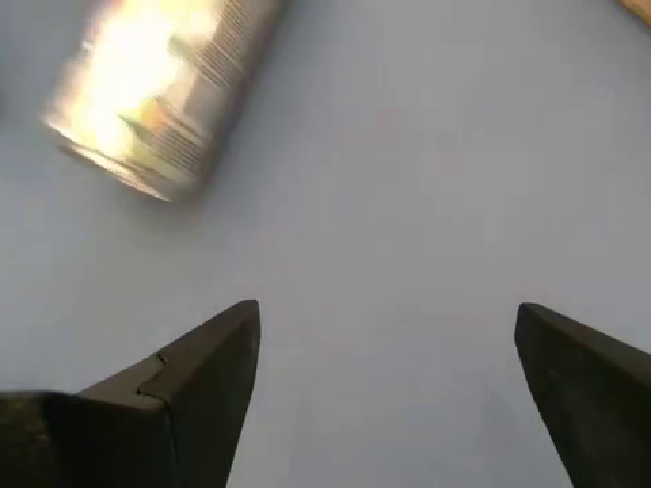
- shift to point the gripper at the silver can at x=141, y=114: 96 mm to the left, 44 mm up.
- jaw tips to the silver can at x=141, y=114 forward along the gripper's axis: 84 mm.
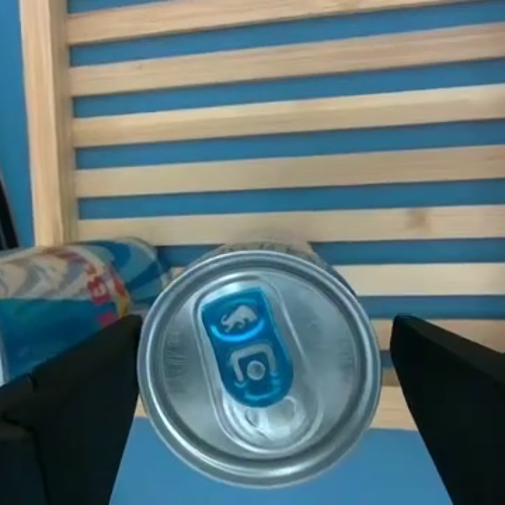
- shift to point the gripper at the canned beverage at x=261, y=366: 3 mm to the left, 0 mm down.
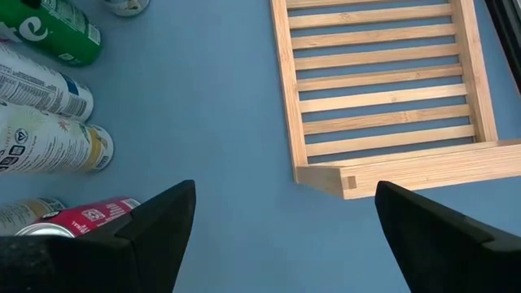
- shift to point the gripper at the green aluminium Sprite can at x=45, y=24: 207 mm to the left, 77 mm up.
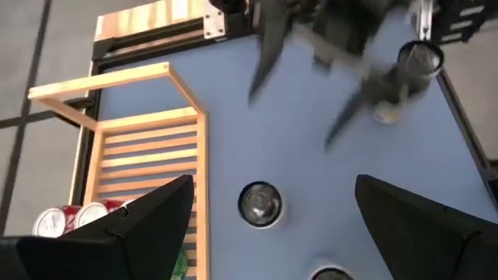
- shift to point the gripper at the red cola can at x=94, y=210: 239 mm to the left, 162 mm down.
